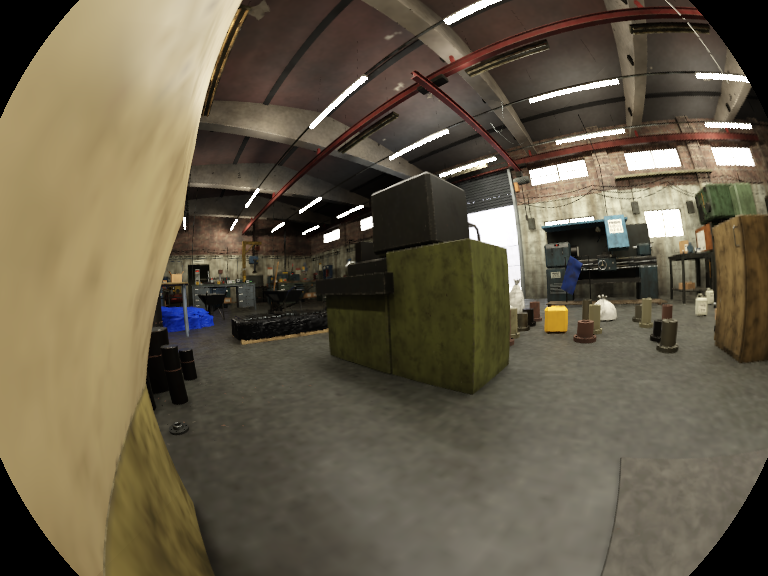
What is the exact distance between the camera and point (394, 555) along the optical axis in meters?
0.304

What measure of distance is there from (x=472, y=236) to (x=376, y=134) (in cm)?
1403.5

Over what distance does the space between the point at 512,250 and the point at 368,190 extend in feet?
38.068

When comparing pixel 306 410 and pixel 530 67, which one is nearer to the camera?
pixel 306 410

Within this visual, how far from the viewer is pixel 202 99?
0.824ft

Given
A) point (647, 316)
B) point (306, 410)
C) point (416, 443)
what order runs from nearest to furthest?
1. point (416, 443)
2. point (306, 410)
3. point (647, 316)

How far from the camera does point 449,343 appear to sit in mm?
1185

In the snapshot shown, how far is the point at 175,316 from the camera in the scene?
3044 millimetres

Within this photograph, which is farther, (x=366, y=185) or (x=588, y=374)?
(x=366, y=185)

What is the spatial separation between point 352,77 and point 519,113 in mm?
4079

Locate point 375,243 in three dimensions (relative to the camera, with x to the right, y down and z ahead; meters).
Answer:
(-0.053, -0.275, 1.548)

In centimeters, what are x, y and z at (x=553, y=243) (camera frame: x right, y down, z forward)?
(363.1, -95.3, 452.2)

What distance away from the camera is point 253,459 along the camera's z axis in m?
0.617

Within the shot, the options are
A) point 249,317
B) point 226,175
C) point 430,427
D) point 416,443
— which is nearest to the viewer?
point 416,443

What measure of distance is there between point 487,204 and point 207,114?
7336 mm

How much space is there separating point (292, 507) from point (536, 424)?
852 millimetres

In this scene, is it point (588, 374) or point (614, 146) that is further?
point (614, 146)

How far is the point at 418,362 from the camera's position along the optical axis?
1.333 metres

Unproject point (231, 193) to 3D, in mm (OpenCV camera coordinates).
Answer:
(-6726, -4168, 9219)

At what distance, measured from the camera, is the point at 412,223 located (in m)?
1.324

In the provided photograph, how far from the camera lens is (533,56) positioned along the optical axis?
9.250ft

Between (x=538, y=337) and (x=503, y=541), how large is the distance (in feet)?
6.811

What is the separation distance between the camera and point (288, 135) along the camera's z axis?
4801 mm
